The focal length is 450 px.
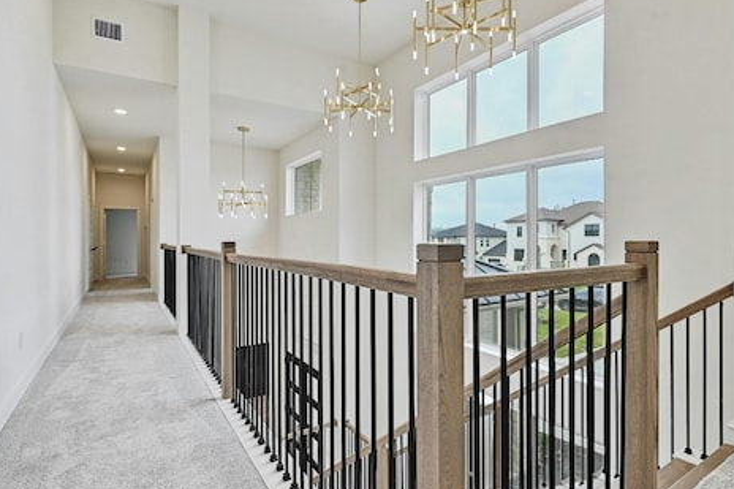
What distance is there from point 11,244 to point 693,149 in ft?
15.0

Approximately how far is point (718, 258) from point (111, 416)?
3.87m

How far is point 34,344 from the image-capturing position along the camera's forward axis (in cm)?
355

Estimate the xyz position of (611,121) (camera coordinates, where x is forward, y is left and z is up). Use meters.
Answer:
(3.47, -1.98, 1.00)

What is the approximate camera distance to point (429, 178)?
5.67 metres

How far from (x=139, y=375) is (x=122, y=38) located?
3899mm

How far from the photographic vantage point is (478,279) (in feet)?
3.38

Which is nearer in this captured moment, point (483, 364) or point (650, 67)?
point (650, 67)

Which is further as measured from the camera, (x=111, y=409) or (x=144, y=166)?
(x=144, y=166)

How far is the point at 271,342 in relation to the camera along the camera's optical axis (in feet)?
7.89

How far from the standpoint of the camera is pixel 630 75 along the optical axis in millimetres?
3336

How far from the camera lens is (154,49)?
5344 mm

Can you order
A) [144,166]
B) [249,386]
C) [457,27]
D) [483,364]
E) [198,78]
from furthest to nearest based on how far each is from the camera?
[144,166] → [198,78] → [483,364] → [457,27] → [249,386]

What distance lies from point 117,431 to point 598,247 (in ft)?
12.0

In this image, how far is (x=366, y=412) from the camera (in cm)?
659

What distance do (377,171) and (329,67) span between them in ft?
5.47

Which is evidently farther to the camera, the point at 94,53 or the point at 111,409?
the point at 94,53

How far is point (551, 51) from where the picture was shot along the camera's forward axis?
4207 millimetres

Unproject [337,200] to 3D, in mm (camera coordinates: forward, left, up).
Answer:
(6707, 418, 667)

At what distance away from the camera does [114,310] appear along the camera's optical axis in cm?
647

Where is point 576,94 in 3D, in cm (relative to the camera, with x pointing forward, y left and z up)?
(391, -191, 136)

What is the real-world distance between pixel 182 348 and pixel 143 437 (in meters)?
1.95

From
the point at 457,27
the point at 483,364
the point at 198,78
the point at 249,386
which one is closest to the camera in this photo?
the point at 249,386
